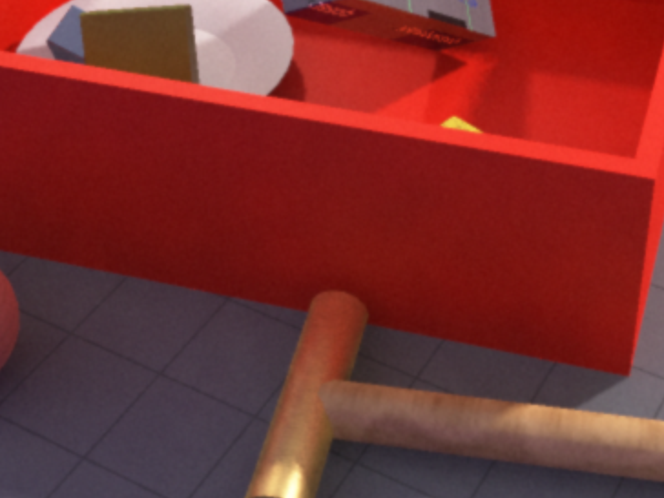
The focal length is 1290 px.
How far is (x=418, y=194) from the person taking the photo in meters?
0.54

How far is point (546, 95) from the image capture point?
713 mm

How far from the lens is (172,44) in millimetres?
625

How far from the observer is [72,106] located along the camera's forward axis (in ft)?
1.87

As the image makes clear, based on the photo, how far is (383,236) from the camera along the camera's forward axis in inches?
22.09

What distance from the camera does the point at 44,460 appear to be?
0.57 meters

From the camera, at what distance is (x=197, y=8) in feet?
2.53

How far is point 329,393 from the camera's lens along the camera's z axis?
54.7 centimetres

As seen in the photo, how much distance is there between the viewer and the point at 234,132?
1.795 ft
